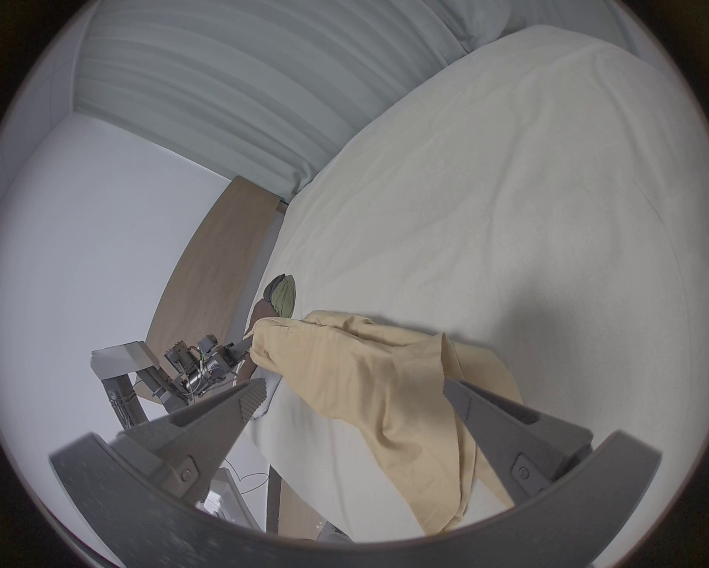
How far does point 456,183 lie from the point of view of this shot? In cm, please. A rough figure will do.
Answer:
27cm from the camera.
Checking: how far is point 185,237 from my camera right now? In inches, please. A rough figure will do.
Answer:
Approximately 36in.
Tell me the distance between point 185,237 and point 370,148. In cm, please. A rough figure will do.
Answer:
Roughly 114cm.
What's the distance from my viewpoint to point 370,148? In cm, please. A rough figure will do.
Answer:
Its depth is about 64cm.
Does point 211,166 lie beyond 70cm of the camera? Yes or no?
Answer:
yes
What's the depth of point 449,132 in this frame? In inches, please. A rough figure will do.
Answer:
The depth is 13in.
